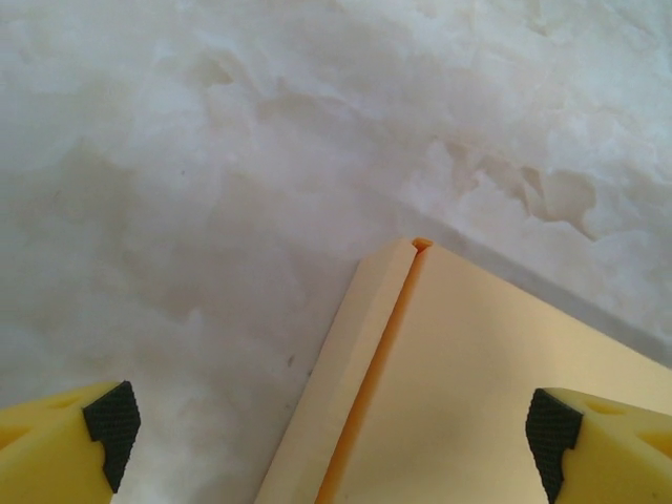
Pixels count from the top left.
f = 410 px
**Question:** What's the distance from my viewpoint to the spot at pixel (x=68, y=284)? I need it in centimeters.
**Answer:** about 12.4 centimeters

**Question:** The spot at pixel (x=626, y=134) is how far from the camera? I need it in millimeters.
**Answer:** about 191 millimeters

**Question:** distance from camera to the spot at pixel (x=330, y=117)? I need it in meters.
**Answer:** about 0.153 meters

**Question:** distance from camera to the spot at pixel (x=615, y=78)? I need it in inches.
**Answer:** about 7.6 inches

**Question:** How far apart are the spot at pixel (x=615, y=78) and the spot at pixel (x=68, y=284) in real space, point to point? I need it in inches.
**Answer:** about 9.6 inches

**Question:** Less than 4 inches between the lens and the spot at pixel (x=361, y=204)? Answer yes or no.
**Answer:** no

